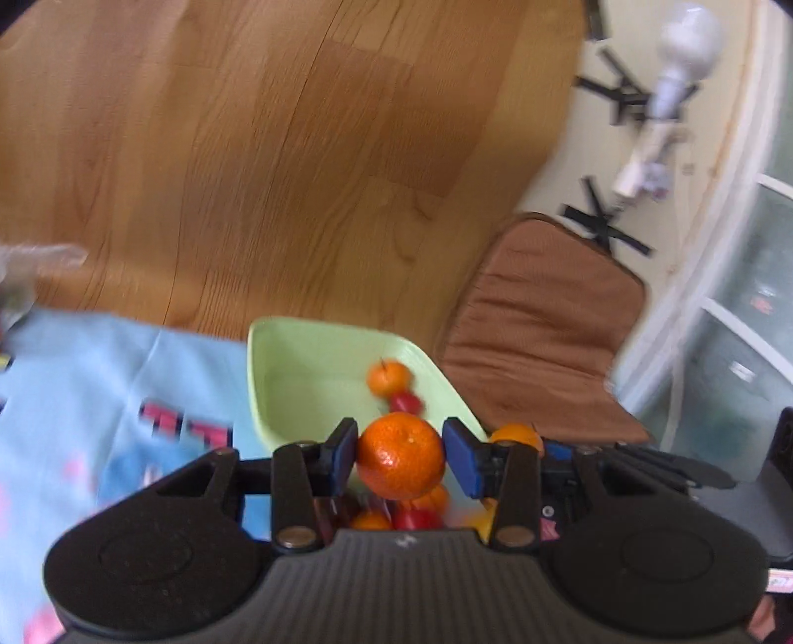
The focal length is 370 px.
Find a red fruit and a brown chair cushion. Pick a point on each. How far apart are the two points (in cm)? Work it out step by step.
Red fruit: at (406, 401), depth ~ 33.4 cm
Brown chair cushion: at (543, 318), depth ~ 49.9 cm
Difference in the image plane ~ 21.4 cm
Depth difference = 49.9 - 33.4 = 16.5 cm
Straight-line distance = sqrt(difference in the image plane**2 + depth difference**2) = sqrt(21.4**2 + 16.5**2) = 27.0 cm
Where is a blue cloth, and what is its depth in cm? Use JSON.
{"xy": [108, 403], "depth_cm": 21.3}
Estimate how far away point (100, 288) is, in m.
0.300
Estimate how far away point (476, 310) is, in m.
0.464
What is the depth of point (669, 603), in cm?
3.5
